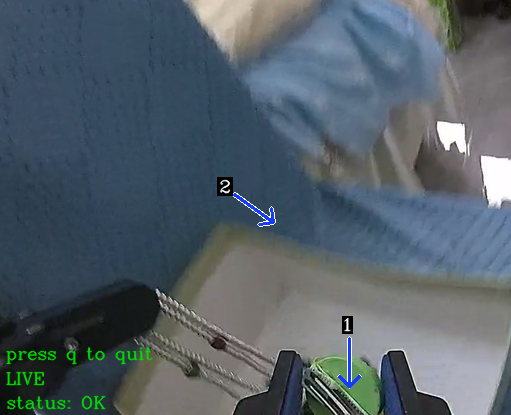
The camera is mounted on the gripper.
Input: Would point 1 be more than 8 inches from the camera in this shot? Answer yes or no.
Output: no
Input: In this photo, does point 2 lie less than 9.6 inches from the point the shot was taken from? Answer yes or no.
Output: no
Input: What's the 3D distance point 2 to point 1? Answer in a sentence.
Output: I'd say 12.1 inches.
